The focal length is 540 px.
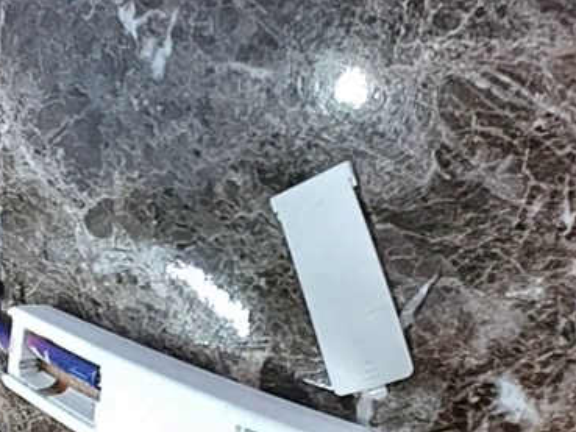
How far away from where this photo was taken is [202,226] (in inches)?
6.87

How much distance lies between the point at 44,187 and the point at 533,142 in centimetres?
19.1

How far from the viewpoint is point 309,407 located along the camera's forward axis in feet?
0.50

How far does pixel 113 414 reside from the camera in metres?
0.16

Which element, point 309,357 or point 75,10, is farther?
point 75,10

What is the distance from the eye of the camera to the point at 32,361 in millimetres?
184

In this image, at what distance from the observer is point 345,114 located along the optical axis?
0.15 meters

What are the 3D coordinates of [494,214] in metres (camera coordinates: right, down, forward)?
(0.054, -0.001, 0.132)

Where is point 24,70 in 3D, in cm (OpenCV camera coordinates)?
(-12.7, -7.3, 23.3)

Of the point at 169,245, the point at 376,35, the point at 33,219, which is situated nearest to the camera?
the point at 376,35

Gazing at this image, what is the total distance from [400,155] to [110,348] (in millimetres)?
110

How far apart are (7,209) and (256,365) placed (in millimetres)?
150

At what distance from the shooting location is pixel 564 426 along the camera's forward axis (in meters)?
0.12

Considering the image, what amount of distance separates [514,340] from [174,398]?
96 millimetres

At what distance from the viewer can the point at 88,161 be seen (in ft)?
0.67

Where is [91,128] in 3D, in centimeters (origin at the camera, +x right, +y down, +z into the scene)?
(-7.9, -3.6, 20.5)

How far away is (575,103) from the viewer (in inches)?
4.89

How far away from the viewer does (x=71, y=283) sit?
0.666ft

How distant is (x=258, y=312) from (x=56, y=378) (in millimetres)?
82

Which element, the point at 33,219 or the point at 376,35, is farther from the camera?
the point at 33,219

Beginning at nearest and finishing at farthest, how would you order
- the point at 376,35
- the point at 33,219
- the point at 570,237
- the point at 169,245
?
the point at 570,237
the point at 376,35
the point at 169,245
the point at 33,219

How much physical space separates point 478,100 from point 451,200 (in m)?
0.03

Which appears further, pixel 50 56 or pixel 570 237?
pixel 50 56
